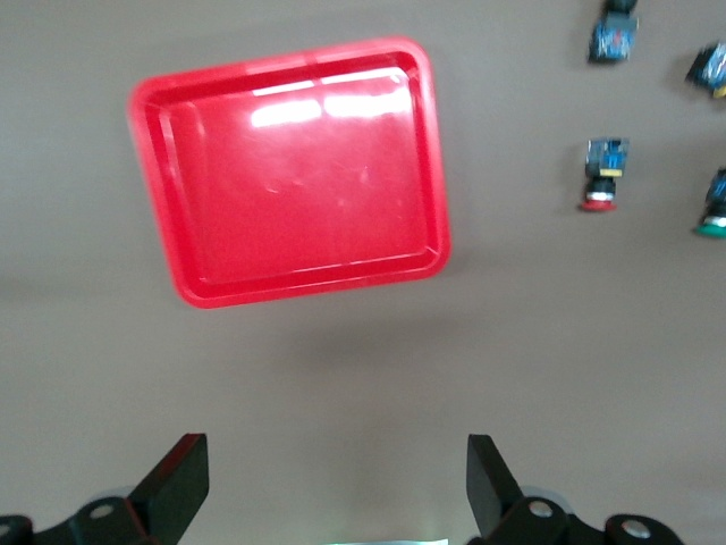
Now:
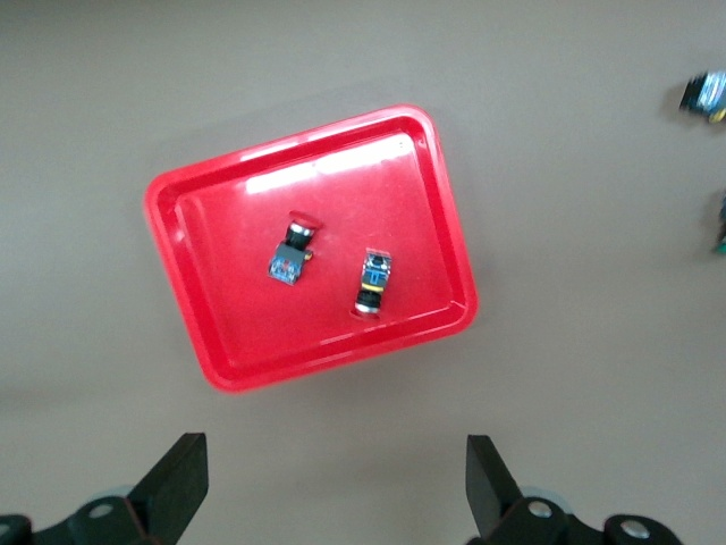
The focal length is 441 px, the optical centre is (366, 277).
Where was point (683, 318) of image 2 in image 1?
[651, 294]
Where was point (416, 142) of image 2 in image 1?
[410, 79]
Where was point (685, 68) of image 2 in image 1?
[697, 36]
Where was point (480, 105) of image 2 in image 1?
[481, 48]
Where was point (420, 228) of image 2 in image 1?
[404, 169]
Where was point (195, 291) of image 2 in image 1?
[175, 203]
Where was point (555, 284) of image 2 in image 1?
[530, 243]
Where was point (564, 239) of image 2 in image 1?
[546, 199]
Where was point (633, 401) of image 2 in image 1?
[589, 368]
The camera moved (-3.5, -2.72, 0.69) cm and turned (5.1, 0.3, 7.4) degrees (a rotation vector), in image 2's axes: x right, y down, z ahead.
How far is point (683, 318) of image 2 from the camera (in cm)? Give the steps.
In image 1: (651, 294)
Lens distortion: small
Corrected for the turn = (651, 294) rotated by (-5.1, -0.3, -7.4) degrees = (651, 296)
Parallax in x = 651 - 683 = -32 px
Pixels from centre = 651 - 366 = 285 px
Depth = (focal length * move right - pixels from centre * move ahead) / parallax = (441 * (-3.5) - 285 * 0.69) / (-32) = (-1543.5 - 196.65) / (-32) = -1740.15 / (-32) = 54.4 cm
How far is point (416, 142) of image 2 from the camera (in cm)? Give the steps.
In image 1: (410, 79)
Lens distortion: small
Corrected for the turn = (410, 79) rotated by (-5.1, -0.3, -7.4) degrees = (384, 121)
Parallax in x = 384 - 416 = -32 px
Pixels from centre = 384 - 366 = 18 px
Depth = (focal length * move right - pixels from centre * move ahead) / parallax = (441 * (-3.5) - 18 * 0.69) / (-32) = (-1543.5 - 12.42) / (-32) = -1555.92 / (-32) = 48.6 cm
